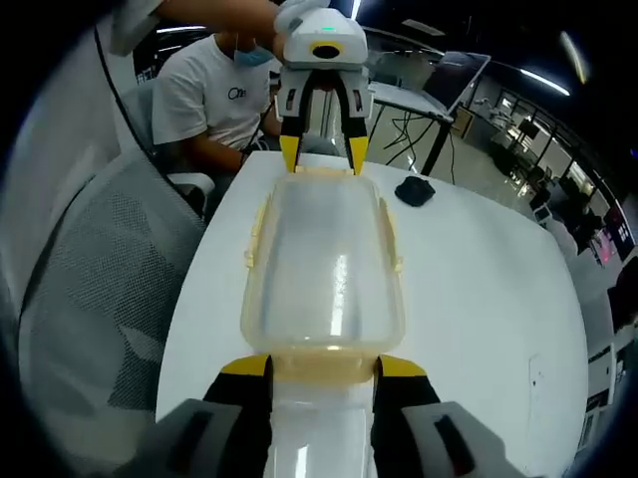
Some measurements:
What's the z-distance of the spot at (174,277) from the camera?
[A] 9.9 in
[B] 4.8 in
[A] 9.9 in
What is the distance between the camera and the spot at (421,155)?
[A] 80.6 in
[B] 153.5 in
[A] 80.6 in
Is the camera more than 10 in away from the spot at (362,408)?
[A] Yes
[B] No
[B] No
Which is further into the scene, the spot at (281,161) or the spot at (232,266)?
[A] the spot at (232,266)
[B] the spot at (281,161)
[B] the spot at (281,161)
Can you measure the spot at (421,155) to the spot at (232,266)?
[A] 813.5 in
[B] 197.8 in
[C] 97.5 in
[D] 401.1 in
[C] 97.5 in
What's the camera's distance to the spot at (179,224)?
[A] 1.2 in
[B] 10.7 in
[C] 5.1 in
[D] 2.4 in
[B] 10.7 in
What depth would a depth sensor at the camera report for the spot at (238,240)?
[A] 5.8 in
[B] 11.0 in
[B] 11.0 in
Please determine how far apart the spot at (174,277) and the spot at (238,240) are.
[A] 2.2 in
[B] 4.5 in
[B] 4.5 in
